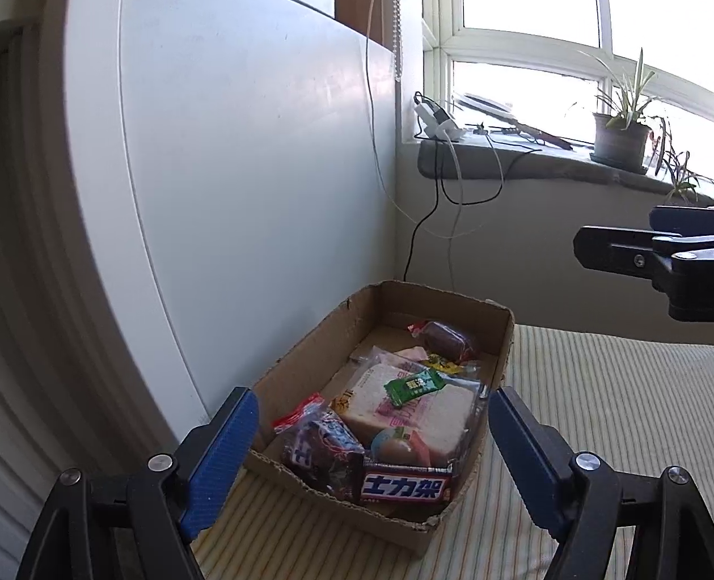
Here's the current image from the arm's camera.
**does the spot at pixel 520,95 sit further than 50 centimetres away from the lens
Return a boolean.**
True

